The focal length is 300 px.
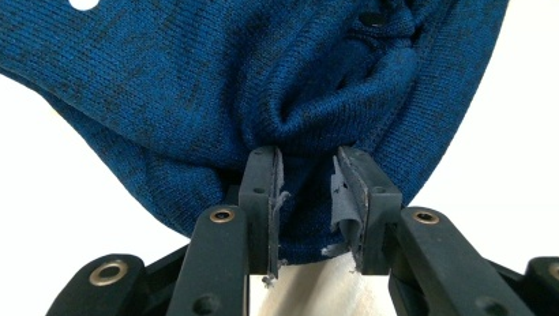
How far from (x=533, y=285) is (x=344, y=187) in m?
0.049

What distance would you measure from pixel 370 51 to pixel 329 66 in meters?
0.022

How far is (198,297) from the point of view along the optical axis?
0.050 metres

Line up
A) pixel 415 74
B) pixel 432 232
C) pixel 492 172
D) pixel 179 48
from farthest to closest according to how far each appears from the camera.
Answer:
pixel 492 172 > pixel 415 74 > pixel 179 48 > pixel 432 232

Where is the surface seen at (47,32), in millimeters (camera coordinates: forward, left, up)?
(101, 80, 44)

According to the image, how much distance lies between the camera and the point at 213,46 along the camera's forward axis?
0.094 meters

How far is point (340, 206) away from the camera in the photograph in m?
0.090

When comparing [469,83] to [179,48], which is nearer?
[179,48]

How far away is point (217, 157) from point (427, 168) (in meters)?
0.076

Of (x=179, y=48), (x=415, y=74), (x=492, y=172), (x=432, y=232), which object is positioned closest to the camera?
(x=432, y=232)

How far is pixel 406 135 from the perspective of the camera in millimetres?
109

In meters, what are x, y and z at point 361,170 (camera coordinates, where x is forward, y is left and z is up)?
(0.086, -0.024, -0.004)

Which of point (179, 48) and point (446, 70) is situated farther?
point (446, 70)

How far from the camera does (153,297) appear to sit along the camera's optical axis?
0.062 meters

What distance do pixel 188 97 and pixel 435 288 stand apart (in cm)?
8.3

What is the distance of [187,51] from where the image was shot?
3.70 inches

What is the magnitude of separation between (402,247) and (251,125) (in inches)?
2.29

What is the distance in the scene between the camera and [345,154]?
9.7 centimetres

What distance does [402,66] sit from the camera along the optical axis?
107 mm

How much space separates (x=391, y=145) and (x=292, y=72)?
4.6 centimetres

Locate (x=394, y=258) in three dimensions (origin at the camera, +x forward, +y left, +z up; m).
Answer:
(0.074, -0.029, -0.025)

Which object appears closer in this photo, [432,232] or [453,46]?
[432,232]

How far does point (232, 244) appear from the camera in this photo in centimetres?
6.2
